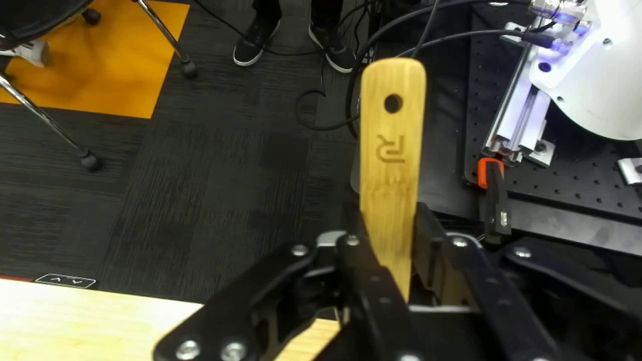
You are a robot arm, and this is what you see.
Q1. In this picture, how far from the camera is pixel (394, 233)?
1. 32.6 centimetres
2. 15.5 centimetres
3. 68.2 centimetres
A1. 2

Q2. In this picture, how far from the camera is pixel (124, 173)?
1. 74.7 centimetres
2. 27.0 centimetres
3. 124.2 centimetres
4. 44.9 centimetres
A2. 3

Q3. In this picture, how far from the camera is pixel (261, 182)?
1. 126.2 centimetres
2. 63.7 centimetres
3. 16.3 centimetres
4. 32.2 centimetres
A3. 1

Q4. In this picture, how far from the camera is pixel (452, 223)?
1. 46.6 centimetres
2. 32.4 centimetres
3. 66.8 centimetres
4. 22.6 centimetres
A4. 1

